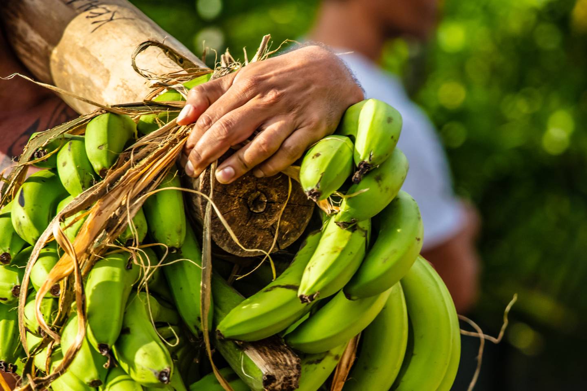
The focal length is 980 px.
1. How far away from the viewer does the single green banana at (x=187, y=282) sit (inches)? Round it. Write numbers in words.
Thirty-three inches.
